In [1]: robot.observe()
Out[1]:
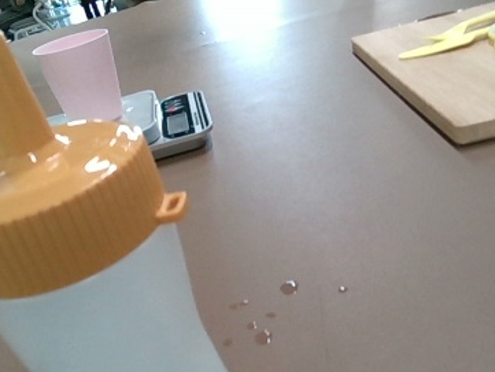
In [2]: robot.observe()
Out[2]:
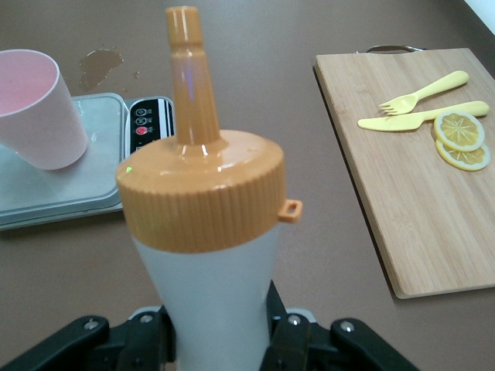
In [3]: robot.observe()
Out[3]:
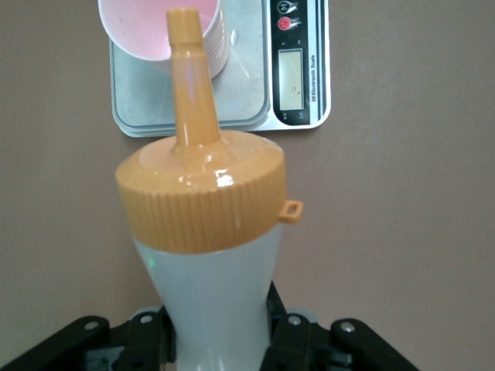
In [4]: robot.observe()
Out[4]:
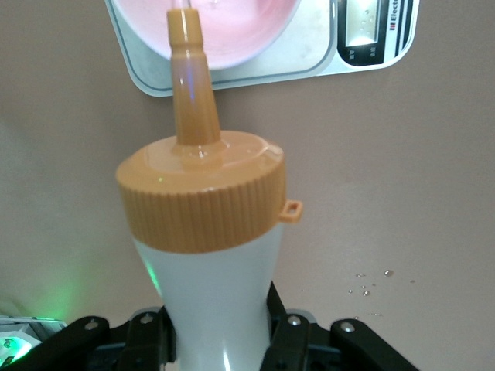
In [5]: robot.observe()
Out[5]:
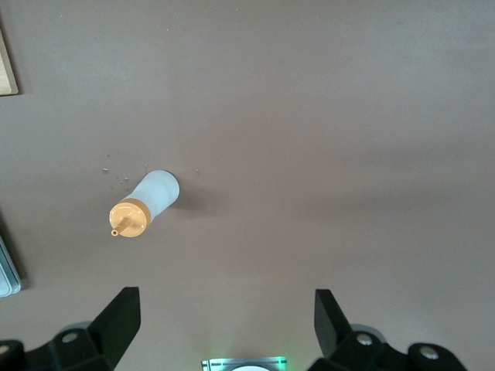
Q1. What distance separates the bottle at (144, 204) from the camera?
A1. 42.7 cm

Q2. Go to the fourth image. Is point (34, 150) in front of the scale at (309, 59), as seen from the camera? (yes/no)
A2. no

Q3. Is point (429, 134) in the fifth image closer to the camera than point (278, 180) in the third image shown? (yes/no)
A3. no

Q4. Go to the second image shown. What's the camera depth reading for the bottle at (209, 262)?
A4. 8.5 cm

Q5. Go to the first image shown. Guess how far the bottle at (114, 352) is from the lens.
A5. 11.8 cm

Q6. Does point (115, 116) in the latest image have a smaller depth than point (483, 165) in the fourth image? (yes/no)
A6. no

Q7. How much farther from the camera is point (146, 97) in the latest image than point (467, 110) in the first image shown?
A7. 8.9 cm

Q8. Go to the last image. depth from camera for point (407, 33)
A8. 48.6 cm

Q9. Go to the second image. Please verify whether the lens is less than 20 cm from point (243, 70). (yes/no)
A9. no

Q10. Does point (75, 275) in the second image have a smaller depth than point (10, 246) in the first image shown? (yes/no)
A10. no

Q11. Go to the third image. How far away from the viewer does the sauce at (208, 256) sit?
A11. 8.1 cm

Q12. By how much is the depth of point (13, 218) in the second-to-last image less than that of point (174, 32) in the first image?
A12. 76.8 cm

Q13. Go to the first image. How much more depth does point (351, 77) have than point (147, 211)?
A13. 50.6 cm

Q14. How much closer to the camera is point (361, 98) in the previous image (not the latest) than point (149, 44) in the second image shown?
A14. 20.2 cm

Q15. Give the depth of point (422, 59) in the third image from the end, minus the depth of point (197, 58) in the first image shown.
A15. -60.9 cm

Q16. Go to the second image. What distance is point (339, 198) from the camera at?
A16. 32.5 cm

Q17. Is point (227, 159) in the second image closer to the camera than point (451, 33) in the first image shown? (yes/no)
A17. yes

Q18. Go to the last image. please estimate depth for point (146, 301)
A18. 64.4 cm

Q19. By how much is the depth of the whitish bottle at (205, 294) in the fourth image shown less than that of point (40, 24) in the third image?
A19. 22.8 cm

